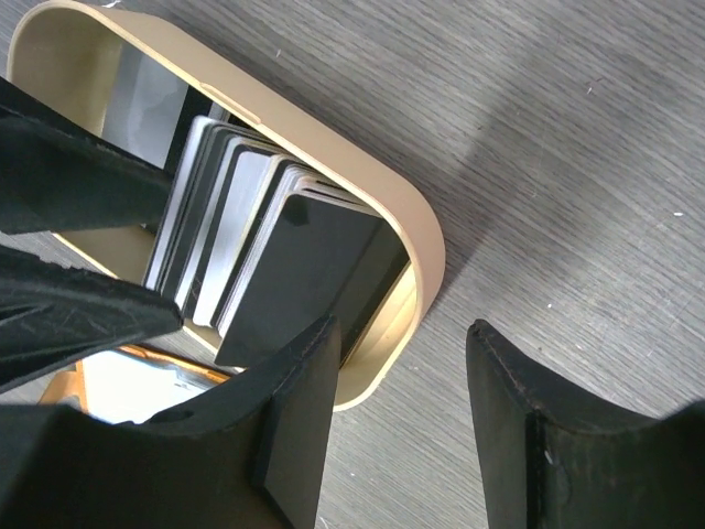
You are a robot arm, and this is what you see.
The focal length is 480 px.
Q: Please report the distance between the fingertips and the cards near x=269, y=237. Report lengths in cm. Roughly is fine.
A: The cards near x=269, y=237 is 6 cm away.
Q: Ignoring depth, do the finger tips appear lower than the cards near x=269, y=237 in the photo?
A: Yes.
